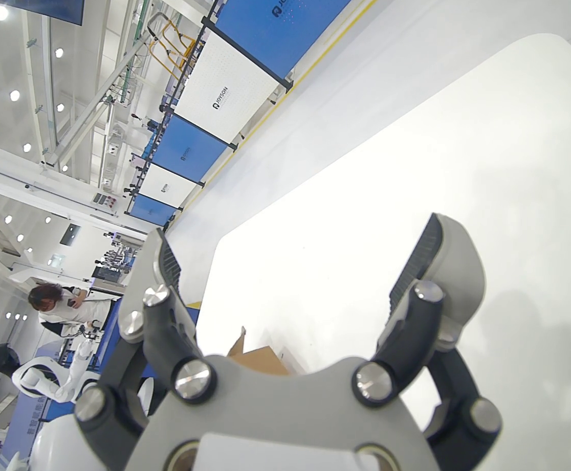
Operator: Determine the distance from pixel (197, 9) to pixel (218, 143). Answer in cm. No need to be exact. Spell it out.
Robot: One hundred ninety-four centimetres.
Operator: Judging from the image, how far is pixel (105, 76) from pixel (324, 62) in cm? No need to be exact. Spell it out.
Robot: Four hundred fifty-eight centimetres.
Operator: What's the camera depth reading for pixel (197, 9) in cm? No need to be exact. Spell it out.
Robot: Two hundred eighty-nine centimetres.
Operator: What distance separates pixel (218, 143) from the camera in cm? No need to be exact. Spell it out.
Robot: Four hundred thirty centimetres.
